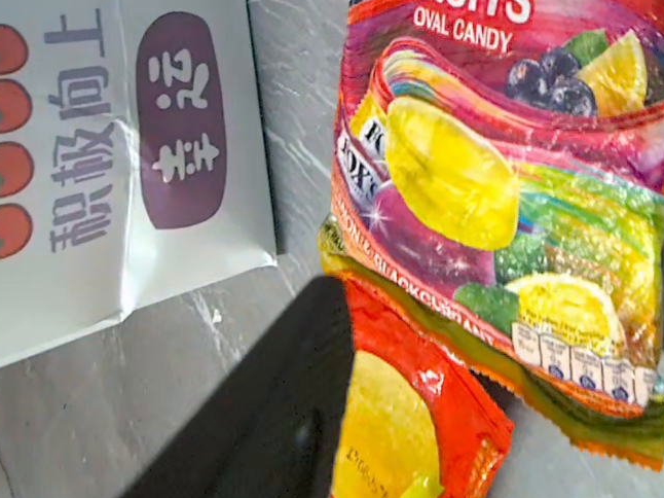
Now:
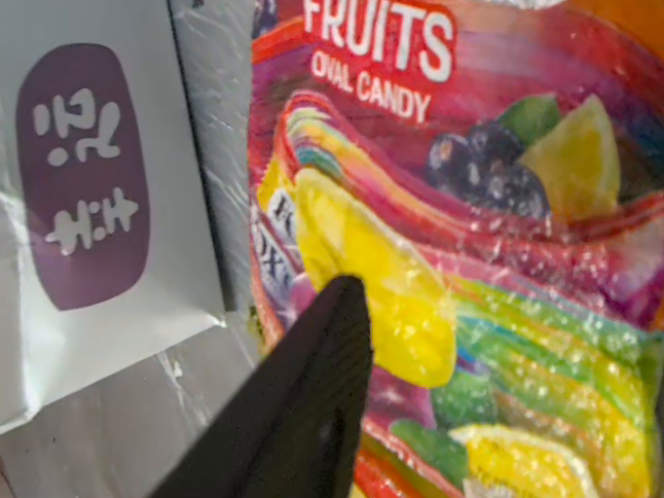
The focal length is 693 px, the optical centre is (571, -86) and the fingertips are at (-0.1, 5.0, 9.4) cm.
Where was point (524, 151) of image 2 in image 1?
[581, 69]
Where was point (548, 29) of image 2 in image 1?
out of view
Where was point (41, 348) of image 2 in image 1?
[137, 259]
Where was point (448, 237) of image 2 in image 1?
[519, 133]
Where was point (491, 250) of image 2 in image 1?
[551, 141]
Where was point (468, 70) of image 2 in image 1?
[543, 14]
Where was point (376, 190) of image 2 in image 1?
[464, 105]
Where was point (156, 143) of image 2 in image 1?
[233, 102]
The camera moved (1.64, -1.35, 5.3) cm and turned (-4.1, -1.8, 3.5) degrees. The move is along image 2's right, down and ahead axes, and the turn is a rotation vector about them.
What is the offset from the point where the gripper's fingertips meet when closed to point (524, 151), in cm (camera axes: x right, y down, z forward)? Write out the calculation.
Same point in image 1: (581, 69)
Lens distortion: small
Without the rotation = (581, 69) rotated by (4.1, 1.8, -3.5) degrees = (610, 16)
Parallax in y = 16 - 151 = -135 px
Pixels from centre = 16 - (-86) = 102 px
Depth = (focal length · move down - pixels from centre · move ahead) / parallax = (693 · (-1.35) - 102 · 5.3) / (-135) = (-935.55 - 540.6) / (-135) = -1476.15 / (-135) = 10.9 cm
Right of the camera ≈ -0.7 cm
Down from the camera ≈ 3.5 cm
From the fingertips = (right, down, depth) - fingertips = (-0.7, 3.5, 10.9) - (-0.1, 5.0, 9.4) = (-0.6, -1.5, 1.5) cm
Between the fingers? no
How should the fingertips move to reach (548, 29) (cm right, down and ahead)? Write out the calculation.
Same point in image 1: out of view, so can't triangulate
Depth ≈ 10.7 cm
Right of the camera = (x - centre x) · depth / focal length = (548 - 571) · 10.7 / 693 = -0.4 cm
Down from the camera = (y - centre y) · depth / focal length = (29 - (-86)) · 10.7 / 693 = 1.8 cm
From the fingertips = (right, down, depth) - fingertips = (-0.4, 1.8, 10.7) - (-0.1, 5.0, 9.4) = (-0.3, -3.2, 1.3) cm
Between the fingers? no
